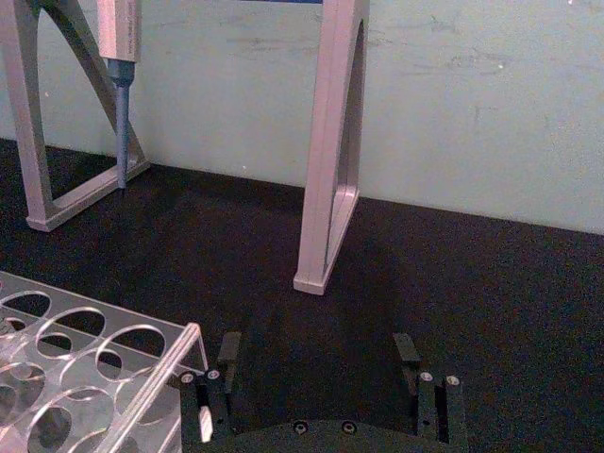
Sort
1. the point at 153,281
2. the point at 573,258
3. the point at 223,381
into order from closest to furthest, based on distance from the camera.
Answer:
the point at 223,381, the point at 153,281, the point at 573,258

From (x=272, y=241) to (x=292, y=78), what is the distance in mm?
180

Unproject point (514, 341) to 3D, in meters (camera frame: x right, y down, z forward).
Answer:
(0.156, 0.083, 0.269)

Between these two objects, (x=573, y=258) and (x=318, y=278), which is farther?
(x=573, y=258)

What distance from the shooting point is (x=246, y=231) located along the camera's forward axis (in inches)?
14.86

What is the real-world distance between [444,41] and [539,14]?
0.076 meters

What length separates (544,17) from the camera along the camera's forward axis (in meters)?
0.313

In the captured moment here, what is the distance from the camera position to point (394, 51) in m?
0.358

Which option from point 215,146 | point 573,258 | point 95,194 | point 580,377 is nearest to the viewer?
point 580,377

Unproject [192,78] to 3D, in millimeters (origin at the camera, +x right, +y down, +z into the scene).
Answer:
(-127, -174, 434)

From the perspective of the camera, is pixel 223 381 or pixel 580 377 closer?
pixel 223 381

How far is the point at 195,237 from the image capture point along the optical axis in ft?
1.206

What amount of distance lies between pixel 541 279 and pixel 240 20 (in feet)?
1.267

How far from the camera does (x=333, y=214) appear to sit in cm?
38.7

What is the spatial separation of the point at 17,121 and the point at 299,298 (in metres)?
0.301

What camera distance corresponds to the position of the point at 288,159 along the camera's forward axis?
45.7cm

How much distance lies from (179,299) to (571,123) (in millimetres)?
388

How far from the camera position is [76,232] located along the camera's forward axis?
1.210 feet

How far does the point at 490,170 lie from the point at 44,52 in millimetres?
561

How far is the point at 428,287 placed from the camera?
315 mm

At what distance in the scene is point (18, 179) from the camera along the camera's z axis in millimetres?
459

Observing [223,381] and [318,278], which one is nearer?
[223,381]

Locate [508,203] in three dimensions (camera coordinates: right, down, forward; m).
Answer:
(0.227, -0.026, 0.402)
